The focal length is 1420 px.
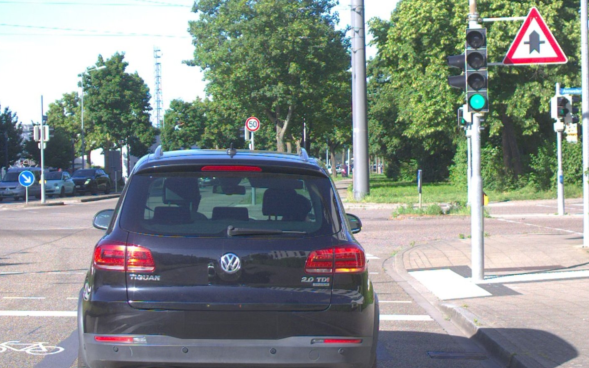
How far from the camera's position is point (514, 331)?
41.4 ft

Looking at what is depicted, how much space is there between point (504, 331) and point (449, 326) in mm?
1640

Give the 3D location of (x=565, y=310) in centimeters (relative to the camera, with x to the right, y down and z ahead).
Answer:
(271, 125, 1423)

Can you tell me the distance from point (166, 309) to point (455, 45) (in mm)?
40829

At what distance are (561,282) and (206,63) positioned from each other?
5225 cm

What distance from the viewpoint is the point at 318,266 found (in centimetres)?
801

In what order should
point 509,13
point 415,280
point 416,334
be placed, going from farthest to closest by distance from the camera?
point 509,13 > point 415,280 > point 416,334

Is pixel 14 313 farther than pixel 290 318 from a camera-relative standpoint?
Yes

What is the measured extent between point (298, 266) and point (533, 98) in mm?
40946

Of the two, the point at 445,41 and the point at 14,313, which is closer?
the point at 14,313

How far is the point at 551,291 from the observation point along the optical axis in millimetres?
16845

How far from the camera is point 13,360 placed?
11.3 metres

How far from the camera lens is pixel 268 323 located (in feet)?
26.3

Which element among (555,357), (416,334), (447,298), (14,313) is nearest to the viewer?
(555,357)

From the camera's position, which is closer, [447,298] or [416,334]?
[416,334]

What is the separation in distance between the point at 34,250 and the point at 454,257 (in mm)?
7861

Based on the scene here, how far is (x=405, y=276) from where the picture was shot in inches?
796

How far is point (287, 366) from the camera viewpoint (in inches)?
313

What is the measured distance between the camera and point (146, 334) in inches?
313

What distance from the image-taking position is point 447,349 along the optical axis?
41.0 feet

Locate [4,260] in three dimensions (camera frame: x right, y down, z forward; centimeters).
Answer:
(-465, 121, 2280)

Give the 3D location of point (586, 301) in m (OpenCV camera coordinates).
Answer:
(3.10, 1.24, 15.14)

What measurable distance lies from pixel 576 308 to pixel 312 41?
2060 inches
